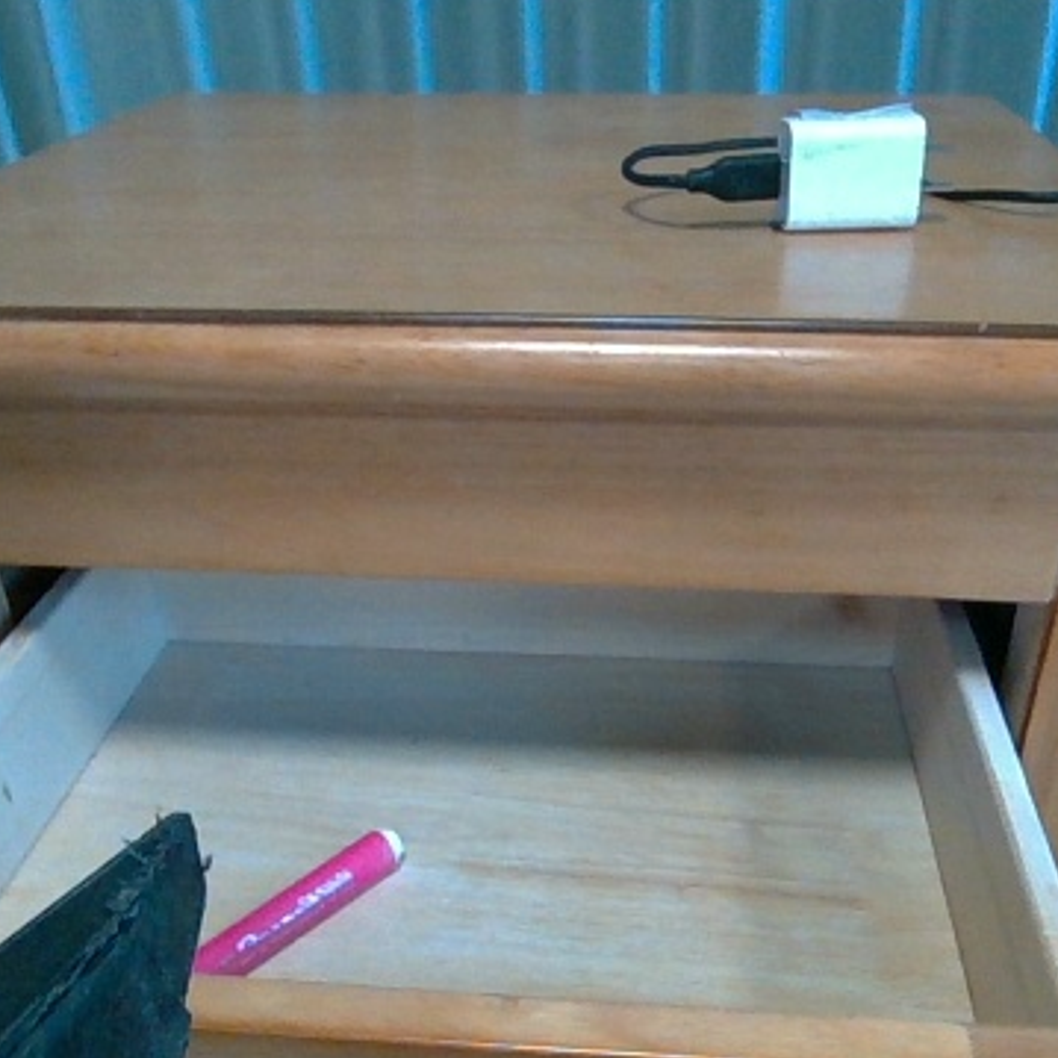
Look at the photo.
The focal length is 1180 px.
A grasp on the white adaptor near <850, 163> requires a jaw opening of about 4.8 cm.
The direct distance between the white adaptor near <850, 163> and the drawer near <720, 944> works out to 27.0 cm.
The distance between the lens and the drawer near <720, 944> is 39.6 cm.
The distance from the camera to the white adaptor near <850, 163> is 40.0 cm.
